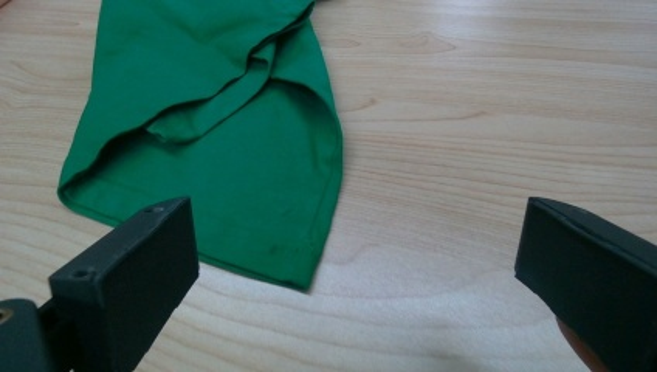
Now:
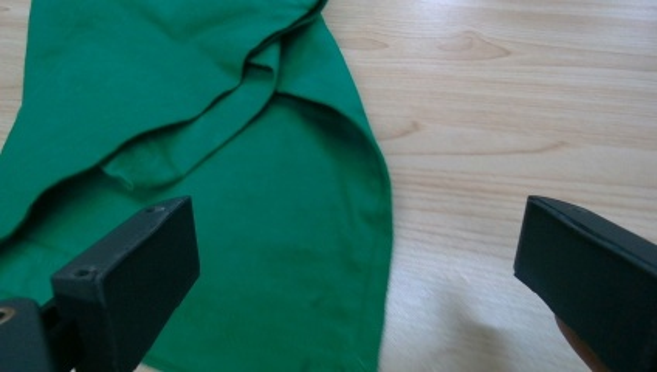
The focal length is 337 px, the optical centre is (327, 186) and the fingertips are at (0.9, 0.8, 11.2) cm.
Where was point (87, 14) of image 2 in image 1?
[137, 25]
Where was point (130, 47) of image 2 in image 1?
[167, 48]
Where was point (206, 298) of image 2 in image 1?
[211, 211]
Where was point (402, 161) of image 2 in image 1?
[358, 126]
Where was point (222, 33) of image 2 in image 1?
[233, 36]
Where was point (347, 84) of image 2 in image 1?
[322, 72]
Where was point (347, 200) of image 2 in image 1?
[314, 151]
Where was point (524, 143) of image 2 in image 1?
[453, 112]
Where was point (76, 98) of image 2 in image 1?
[128, 84]
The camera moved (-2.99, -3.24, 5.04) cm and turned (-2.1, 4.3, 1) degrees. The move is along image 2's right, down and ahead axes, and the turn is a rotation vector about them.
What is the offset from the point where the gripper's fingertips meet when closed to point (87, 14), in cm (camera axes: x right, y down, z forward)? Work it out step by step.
Match in image 1: (137, 25)
Lens distortion: small
With the camera's turn undone = (137, 25) rotated by (2.1, -4.3, -1) degrees = (95, 5)
Parallax in y = 5 - 14 = -9 px, too small to triangulate
Estimated depth ~ 20.5 cm
Right of the camera ~ -14.7 cm
Down from the camera ~ -10.6 cm
From the fingertips = (right, down, depth) - fingertips = (-14.7, -10.6, 20.5) - (0.9, 0.8, 11.2) = (-15.6, -11.4, 9.3) cm
If I closed now, would that point be between the fingertips? no
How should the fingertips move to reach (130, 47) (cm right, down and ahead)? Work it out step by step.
Match in image 1: (167, 48)
Lens distortion: small
With the camera's turn undone = (167, 48) rotated by (2.1, -4.3, -1) degrees = (129, 31)
Parallax in y = 31 - 47 = -16 px
Pixels from centre = 31 - 186 = -155 px
Depth = (focal length * move down - pixels from centre * move ahead) / parallax = (337 * (-3.24) - (-155) * 5.04) / (-16) = (-1091.88 - (-781.2)) / (-16) = -310.68 / (-16) = 19.4 cm
Right of the camera = (x - centre x) * depth / focal length = (130 - 327) * 19.4 / 337 = -11.3 cm
Down from the camera = (y - centre y) * depth / focal length = (47 - 186) * 19.4 / 337 = -8.0 cm
From the fingertips = (right, down, depth) - fingertips = (-11.3, -8.0, 19.4) - (0.9, 0.8, 11.2) = (-12.2, -8.8, 8.2) cm
If I closed now, would that point be between the fingertips? no
